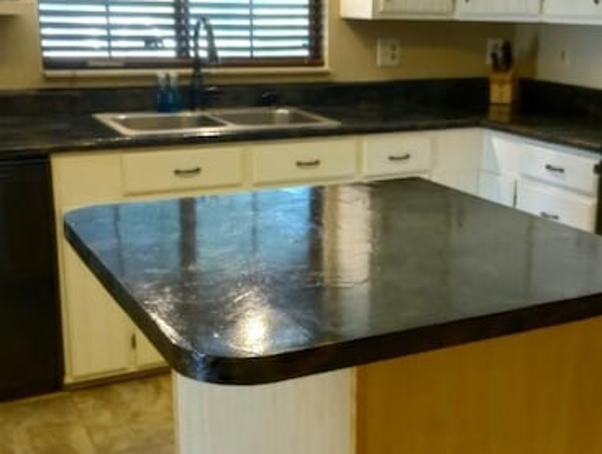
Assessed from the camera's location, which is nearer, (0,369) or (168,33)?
(0,369)

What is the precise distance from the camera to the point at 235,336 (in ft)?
3.88

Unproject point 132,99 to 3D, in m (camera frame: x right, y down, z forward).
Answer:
(-0.68, -0.52, 3.62)

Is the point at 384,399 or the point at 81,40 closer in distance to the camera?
the point at 384,399

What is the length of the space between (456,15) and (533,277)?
2603 millimetres

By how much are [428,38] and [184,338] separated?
3.23 metres

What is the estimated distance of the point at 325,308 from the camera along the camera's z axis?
1284 mm

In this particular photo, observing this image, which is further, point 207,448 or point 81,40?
point 81,40

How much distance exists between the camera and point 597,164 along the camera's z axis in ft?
9.64

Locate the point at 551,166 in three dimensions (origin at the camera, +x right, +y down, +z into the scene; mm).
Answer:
(958, -233, 3245)

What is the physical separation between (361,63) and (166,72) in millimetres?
931

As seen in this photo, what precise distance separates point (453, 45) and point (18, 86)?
200cm

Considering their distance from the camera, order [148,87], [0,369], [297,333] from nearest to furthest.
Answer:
[297,333]
[0,369]
[148,87]

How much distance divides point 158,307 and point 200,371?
0.21 m

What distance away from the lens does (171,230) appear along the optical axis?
1726 mm

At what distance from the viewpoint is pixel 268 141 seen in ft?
10.6

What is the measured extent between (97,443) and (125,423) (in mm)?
144

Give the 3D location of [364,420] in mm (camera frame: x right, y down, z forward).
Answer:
(95, 287, 1277)

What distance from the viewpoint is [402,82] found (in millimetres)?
4105

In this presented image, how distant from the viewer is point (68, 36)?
352cm

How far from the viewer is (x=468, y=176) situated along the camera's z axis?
3669 millimetres

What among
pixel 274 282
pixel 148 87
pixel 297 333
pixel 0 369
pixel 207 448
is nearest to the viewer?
pixel 297 333

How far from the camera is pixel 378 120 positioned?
11.7 ft
